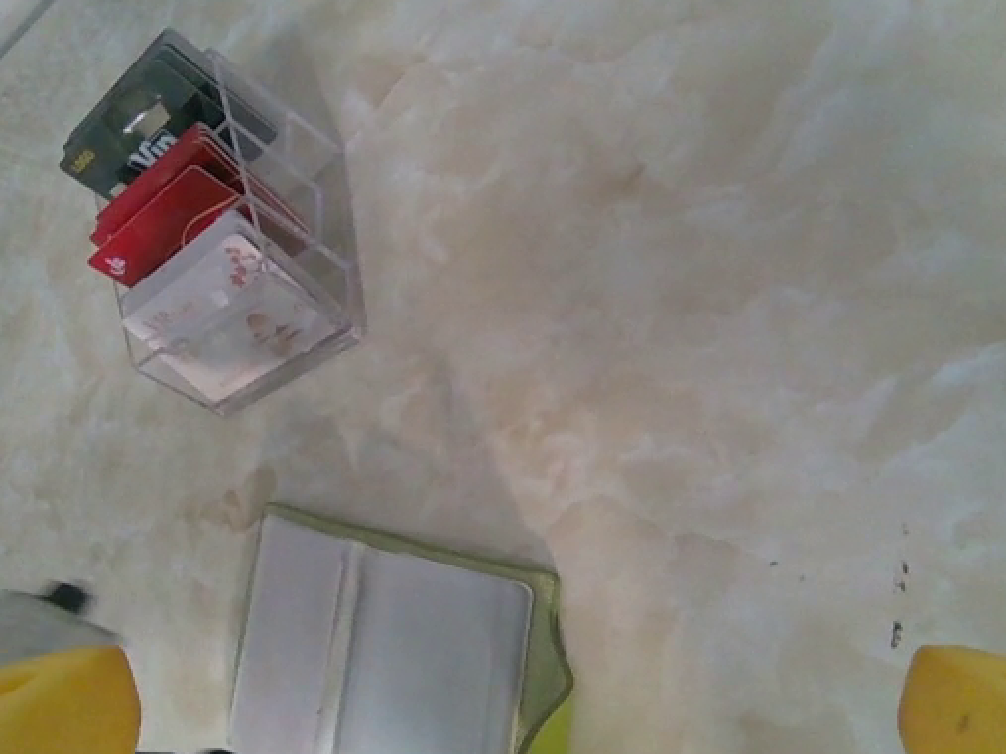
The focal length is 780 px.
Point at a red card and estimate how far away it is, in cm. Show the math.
Pixel: (191, 199)
Edge pixels: (143, 207), (180, 246)
Apparent size = sqrt((180 - 143)**2 + (246 - 207)**2) = 54 px
True size ~ 2.0 cm
Depth = focal length * true size / apparent size = 780 * 2.0 / 54 = 28.9 cm
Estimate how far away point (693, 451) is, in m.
0.226
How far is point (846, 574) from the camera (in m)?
0.196
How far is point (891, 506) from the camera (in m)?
0.192
